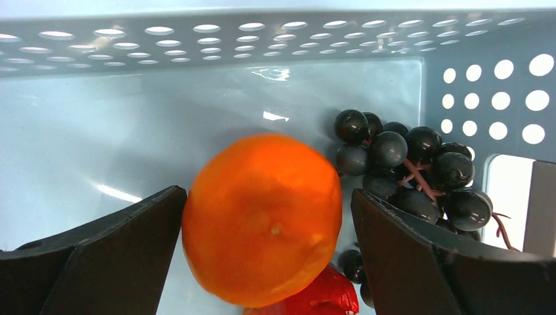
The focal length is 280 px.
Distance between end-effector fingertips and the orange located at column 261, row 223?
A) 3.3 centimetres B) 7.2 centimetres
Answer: A) 3.3 centimetres
